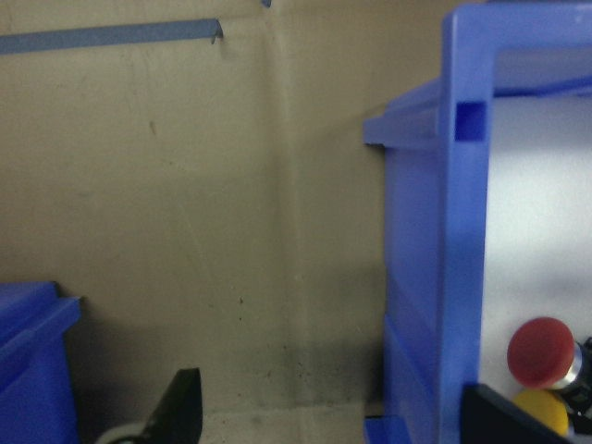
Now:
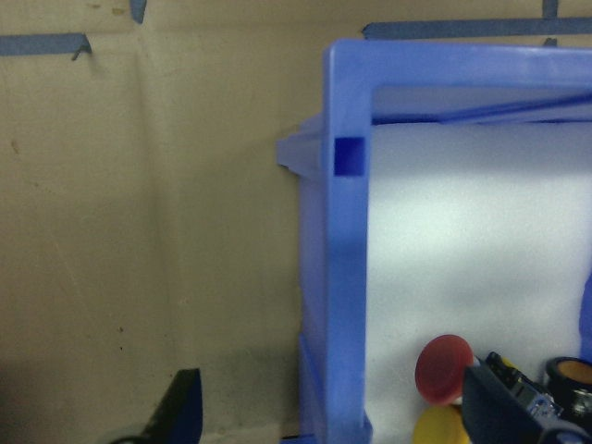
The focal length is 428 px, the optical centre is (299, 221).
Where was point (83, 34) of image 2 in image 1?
[216, 19]
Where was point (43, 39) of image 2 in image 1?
[181, 25]
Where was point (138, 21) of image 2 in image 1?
[266, 5]
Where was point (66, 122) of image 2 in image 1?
[198, 104]
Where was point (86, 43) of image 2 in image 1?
[219, 27]
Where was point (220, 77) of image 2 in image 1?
[342, 56]
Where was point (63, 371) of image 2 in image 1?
[188, 337]
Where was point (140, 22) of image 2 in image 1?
[267, 6]
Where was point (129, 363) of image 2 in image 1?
[247, 333]
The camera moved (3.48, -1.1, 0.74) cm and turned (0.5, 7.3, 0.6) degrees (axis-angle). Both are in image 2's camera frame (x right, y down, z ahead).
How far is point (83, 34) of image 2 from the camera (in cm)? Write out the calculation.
Match in image 1: (216, 19)
Lens distortion: small
With the camera's turn undone = (216, 19) rotated by (-0.5, -7.3, -0.6) degrees = (156, 18)
Disparity in x = 156 - 83 = 73 px
Pixels from centre = 156 - 299 = -143 px
Depth = (focal length · move right - pixels from centre · move ahead) / disparity = (428 · 3.48 - (-143) · 0.74) / 73 = (1489.44 - (-105.82)) / 73 = 1595.26 / 73 = 21.9 cm
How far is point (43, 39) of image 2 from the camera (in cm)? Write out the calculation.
Match in image 1: (181, 25)
Lens distortion: small
With the camera's turn undone = (181, 25) rotated by (-0.5, -7.3, -0.6) degrees = (118, 22)
Disparity in x = 118 - 43 = 75 px
Pixels from centre = 118 - 299 = -181 px
Depth = (focal length · move right - pixels from centre · move ahead) / disparity = (428 · 3.48 - (-181) · 0.74) / 75 = (1489.44 - (-133.94)) / 75 = 1623.38 / 75 = 21.6 cm
